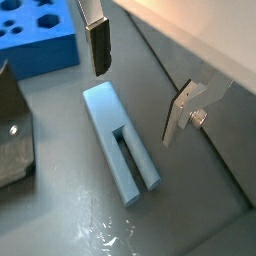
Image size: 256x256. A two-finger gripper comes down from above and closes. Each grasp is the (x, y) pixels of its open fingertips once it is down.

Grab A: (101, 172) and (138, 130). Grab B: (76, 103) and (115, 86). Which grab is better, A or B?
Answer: A

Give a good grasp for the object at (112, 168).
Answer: [[93, 150], [137, 125]]

